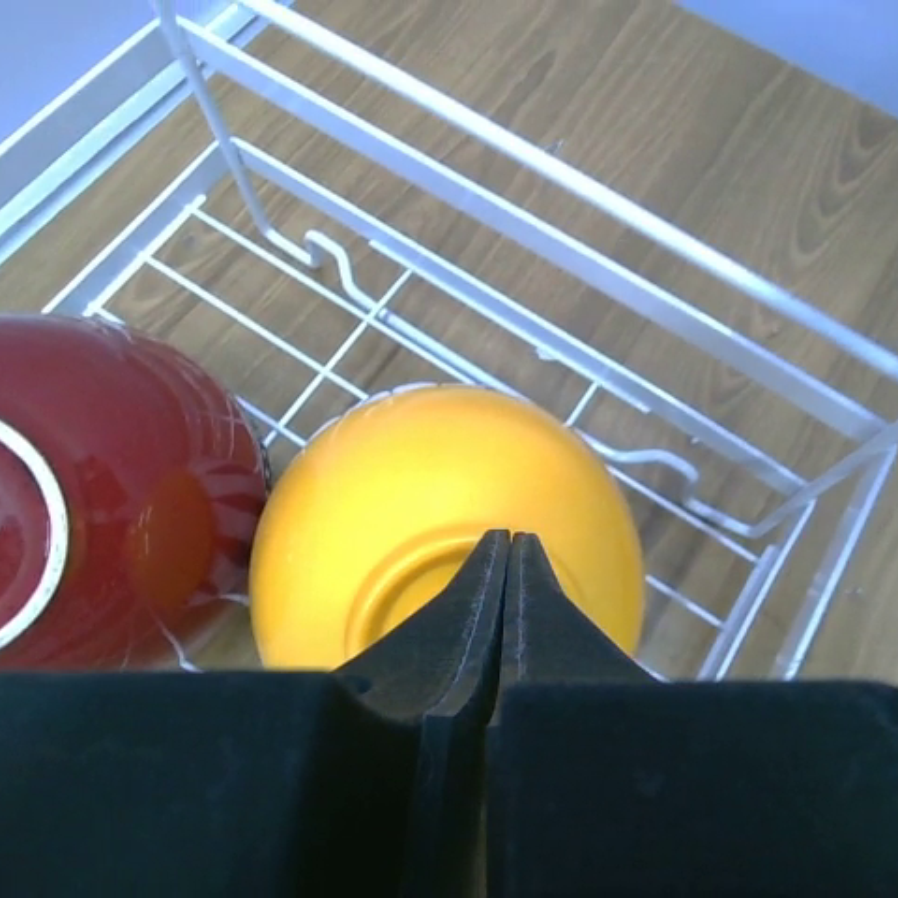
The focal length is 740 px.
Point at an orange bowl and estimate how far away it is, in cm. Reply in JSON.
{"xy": [390, 496], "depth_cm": 16.3}
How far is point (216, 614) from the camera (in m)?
0.215
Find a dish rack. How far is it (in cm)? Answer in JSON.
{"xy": [721, 500], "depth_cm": 30.4}
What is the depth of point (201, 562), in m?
0.197
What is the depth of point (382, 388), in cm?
31.0
